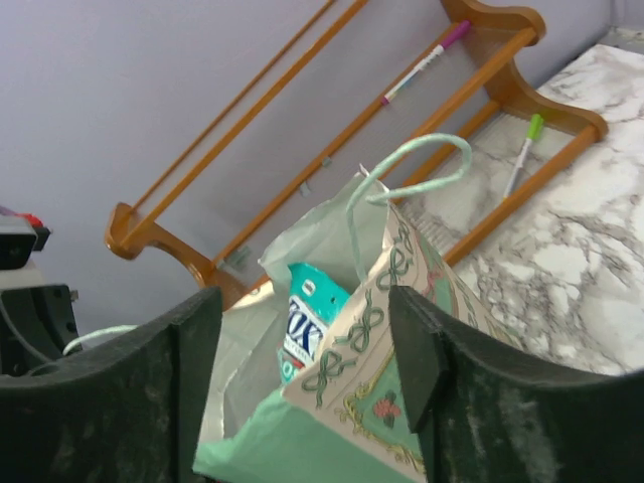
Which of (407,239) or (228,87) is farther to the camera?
(228,87)

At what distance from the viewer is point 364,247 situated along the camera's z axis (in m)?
0.289

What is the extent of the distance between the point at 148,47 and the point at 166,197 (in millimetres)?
210

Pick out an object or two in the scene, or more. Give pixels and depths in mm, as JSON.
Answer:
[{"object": "teal packet", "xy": [308, 312], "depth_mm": 281}, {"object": "pink marker", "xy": [423, 62], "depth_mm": 493}, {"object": "rack", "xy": [331, 151], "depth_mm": 529}, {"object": "green marker", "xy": [524, 151], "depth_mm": 504}]

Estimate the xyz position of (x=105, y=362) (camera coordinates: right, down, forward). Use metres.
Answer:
(-0.043, 0.024, 0.077)

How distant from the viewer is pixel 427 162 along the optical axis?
60.8cm

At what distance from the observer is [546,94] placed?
0.561 metres

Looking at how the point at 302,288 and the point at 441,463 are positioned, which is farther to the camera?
the point at 302,288

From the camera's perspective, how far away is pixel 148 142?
21.77 inches

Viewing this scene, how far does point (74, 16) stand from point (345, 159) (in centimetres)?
36.0

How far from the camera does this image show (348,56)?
0.514m

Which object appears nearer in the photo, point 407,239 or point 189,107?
point 407,239

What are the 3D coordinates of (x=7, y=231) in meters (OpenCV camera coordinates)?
(-0.246, -0.009, 0.304)

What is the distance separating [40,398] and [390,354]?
0.601ft

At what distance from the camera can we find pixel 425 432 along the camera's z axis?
3.99 inches

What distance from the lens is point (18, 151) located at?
525 millimetres

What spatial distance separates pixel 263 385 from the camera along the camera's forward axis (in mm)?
332

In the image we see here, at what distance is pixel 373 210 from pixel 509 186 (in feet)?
0.951
